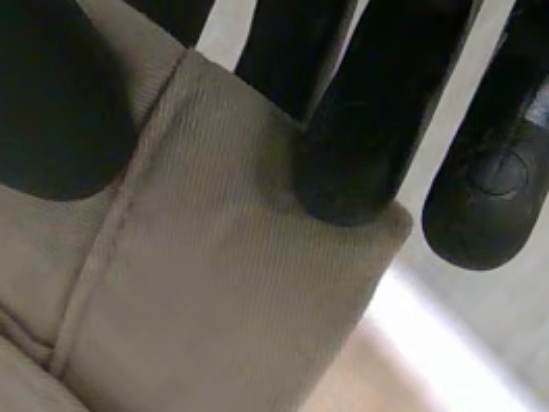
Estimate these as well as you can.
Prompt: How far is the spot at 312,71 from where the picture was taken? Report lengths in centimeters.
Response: 14.8 centimeters

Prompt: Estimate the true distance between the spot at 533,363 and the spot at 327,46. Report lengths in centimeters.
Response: 55.6 centimeters

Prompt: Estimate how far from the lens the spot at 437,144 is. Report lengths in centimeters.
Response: 65.6 centimeters

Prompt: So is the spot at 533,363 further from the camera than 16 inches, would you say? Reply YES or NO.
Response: YES

